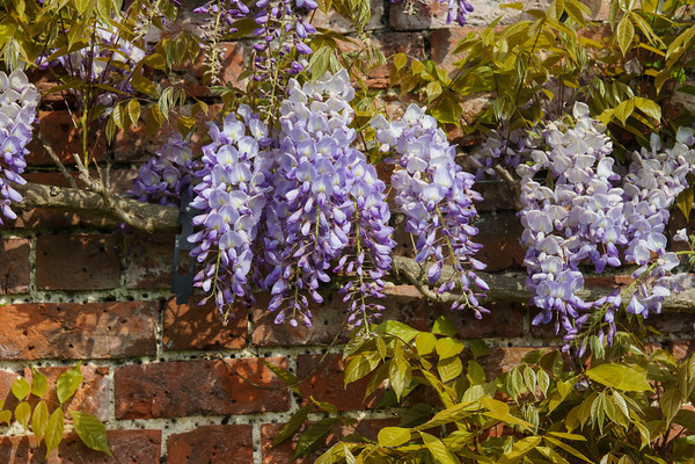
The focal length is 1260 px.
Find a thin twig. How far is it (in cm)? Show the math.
Location: (56, 159)
Endpoints: (35, 131), (75, 188)
Size in pixels = sqrt((75 - 35)**2 + (188 - 131)**2) = 70 px
Real size ~ 8.7 cm
Distance = focal length * real size / size in pixels = 1260 * 8.7 / 70 = 156.6 cm
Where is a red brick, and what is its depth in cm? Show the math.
Location: (335, 318)
Endpoints: (254, 330), (428, 306)
Size in pixels = sqrt((428 - 254)**2 + (330 - 306)**2) = 176 px
Real size ~ 22.4 cm
Distance = focal length * real size / size in pixels = 1260 * 22.4 / 176 = 160.4 cm
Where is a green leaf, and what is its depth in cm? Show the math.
Location: (619, 377)
Endpoints: (587, 370), (650, 385)
Size in pixels = sqrt((650 - 587)**2 + (385 - 370)**2) = 65 px
Real size ~ 7.3 cm
Distance = focal length * real size / size in pixels = 1260 * 7.3 / 65 = 141.5 cm
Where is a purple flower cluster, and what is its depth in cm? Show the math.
Location: (324, 204)
Endpoints: (308, 323), (320, 81)
Size in pixels = sqrt((320 - 308)**2 + (323 - 81)**2) = 242 px
Real size ~ 28.0 cm
Distance = focal length * real size / size in pixels = 1260 * 28.0 / 242 = 145.8 cm
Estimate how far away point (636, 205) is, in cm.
155.3
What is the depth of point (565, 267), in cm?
151.1
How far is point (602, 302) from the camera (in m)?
1.520
